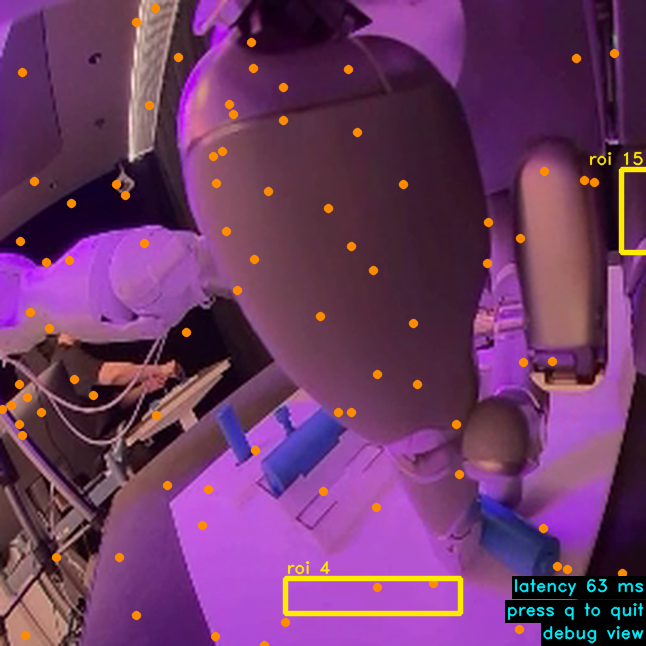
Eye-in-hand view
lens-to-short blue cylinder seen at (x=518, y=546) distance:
8 cm
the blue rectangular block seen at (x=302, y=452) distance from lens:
20 cm
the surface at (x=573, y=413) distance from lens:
13 cm
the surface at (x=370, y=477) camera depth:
17 cm
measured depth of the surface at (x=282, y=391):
50 cm
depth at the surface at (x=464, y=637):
8 cm
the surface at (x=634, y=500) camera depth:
8 cm
